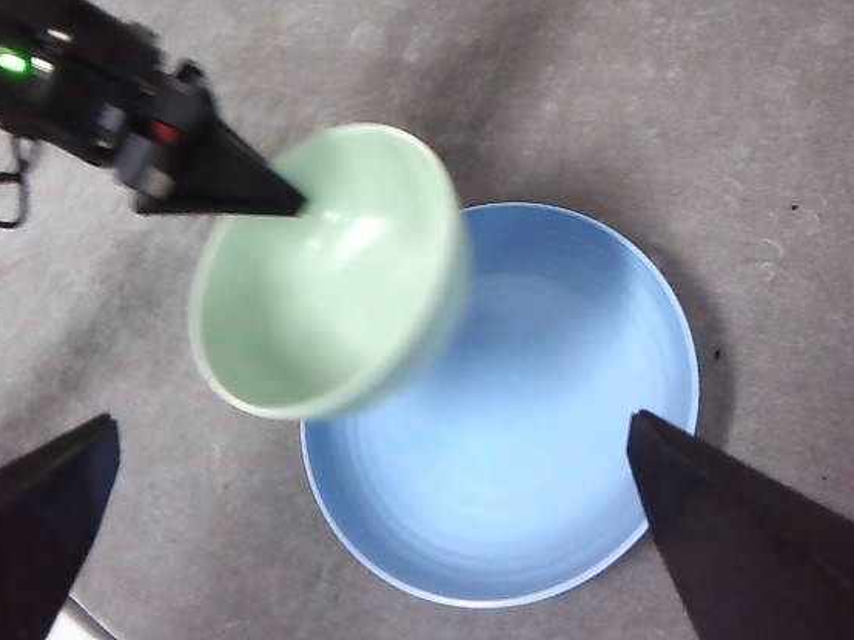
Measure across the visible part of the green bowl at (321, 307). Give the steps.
Real size ≈ 14.1 cm
Edge pixels: (219, 394), (445, 168)
Size in pixels = sqrt((445 - 219)^2 + (394 - 168)^2) = 320 px
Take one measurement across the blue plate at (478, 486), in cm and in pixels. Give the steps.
Real size ≈ 18.9 cm
Edge pixels: (392, 584), (642, 255)
Size in pixels = sqrt((642 - 392)^2 + (584 - 255)^2) = 413 px
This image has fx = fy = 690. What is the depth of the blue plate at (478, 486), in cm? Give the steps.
Distance = focal length * real size / size in pixels = 690 * 18.9 / 413 = 31.6 cm
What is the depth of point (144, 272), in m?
0.538
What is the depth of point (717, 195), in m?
0.349
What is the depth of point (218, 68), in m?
0.619
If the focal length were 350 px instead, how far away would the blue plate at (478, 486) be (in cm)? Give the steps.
Distance = focal length * real size / size in pixels = 350 * 18.9 / 413 = 16.0 cm
